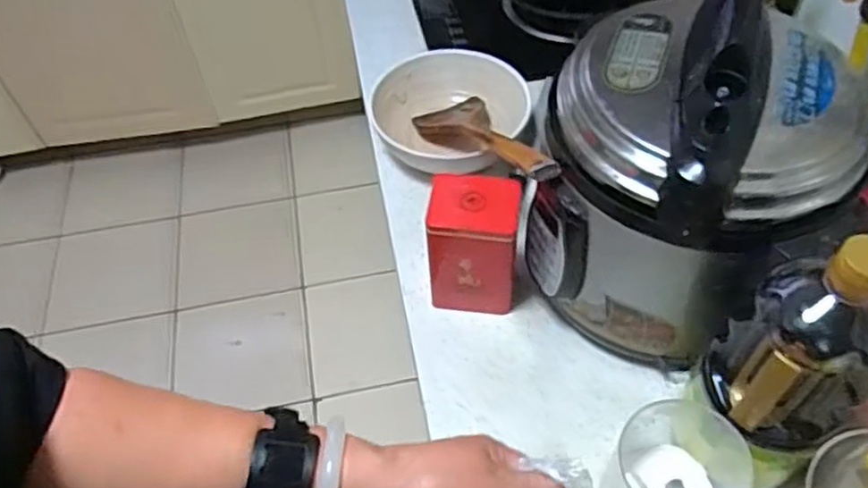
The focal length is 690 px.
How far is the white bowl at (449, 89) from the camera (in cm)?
86.0
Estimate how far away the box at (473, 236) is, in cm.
69.9
